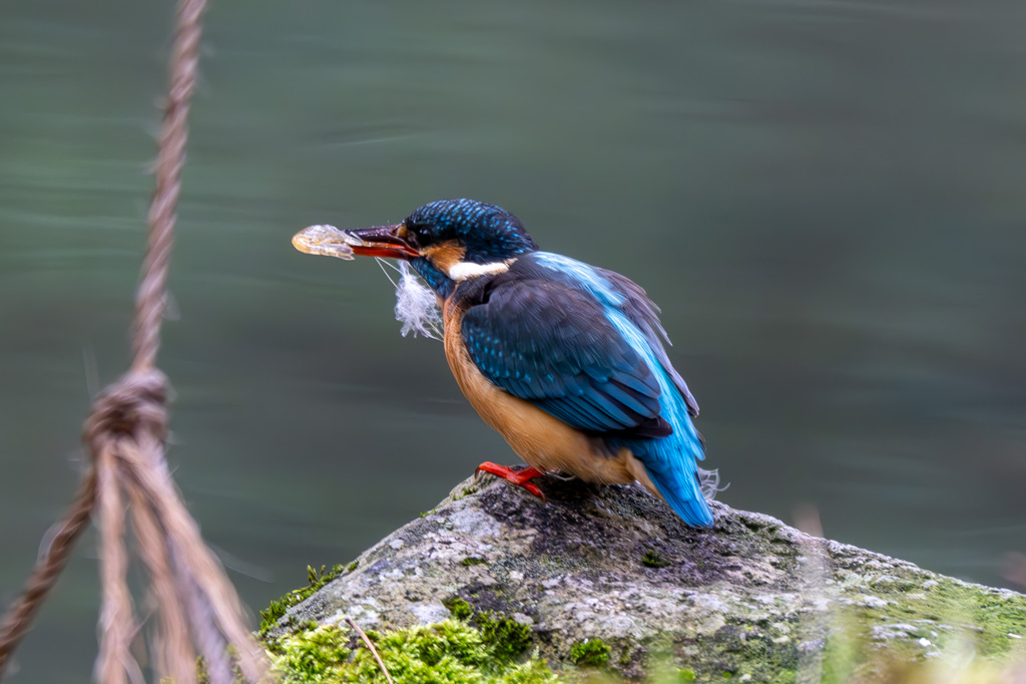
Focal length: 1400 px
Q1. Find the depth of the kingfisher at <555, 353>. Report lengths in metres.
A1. 0.437 metres

